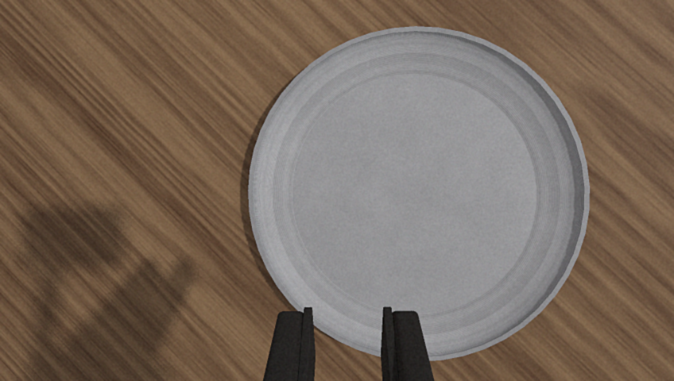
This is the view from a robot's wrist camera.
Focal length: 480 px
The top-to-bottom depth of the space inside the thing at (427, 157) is 1.4 cm.
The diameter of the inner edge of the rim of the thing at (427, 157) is 21.0 cm.
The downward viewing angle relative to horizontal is 77°.
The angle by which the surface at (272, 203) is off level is 23°.
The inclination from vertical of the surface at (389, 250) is 90°.
